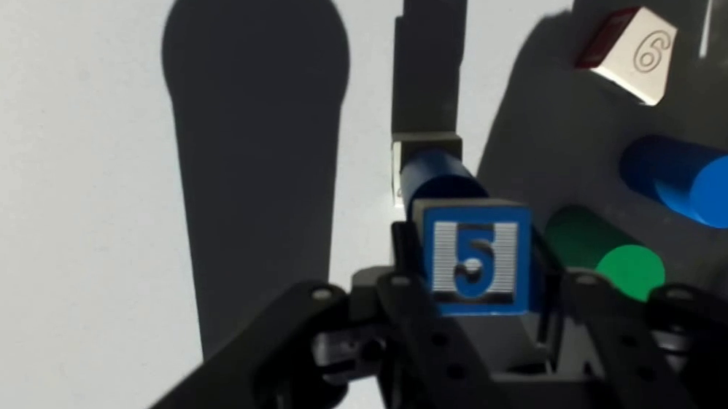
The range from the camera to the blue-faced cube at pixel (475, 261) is 0.146 m.
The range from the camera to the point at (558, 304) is 0.128 m.
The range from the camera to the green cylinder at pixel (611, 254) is 0.210 m.
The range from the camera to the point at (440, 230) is 0.148 m.
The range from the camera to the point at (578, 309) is 0.115 m.
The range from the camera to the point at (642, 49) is 0.220 m.
